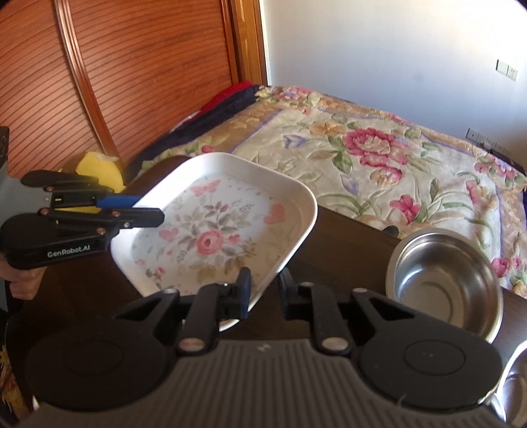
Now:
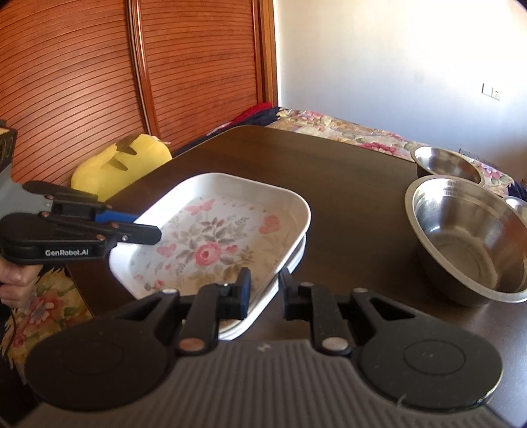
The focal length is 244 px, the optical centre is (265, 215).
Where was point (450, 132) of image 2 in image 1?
[458, 110]
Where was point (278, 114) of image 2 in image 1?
[258, 94]
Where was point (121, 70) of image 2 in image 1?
[61, 81]
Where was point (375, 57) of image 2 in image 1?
[373, 23]
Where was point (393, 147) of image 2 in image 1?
[392, 135]
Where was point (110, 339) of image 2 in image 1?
on the gripper
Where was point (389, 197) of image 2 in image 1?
hidden
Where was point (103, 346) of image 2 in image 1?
on the gripper
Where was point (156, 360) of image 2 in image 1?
on the gripper
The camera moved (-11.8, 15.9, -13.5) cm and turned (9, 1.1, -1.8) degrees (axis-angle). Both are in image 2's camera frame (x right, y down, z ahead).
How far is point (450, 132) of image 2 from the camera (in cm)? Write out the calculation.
Same point in image 1: (458, 110)
Lens distortion: too large to triangulate
Depth by eye ~ 141.8 cm
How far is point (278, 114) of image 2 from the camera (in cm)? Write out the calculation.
Same point in image 1: (258, 94)
Lens distortion: too large to triangulate
Depth by eye ~ 129.6 cm
